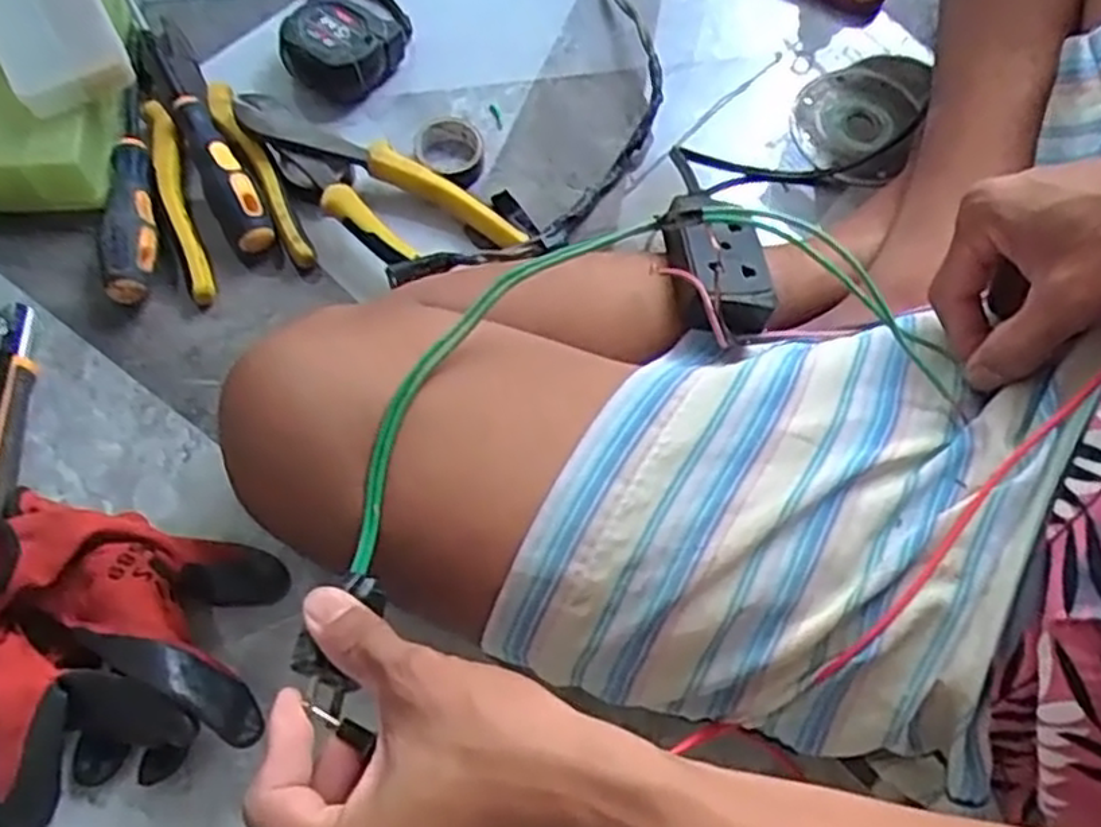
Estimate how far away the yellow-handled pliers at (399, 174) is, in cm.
52.6
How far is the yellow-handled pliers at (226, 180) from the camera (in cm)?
53.8
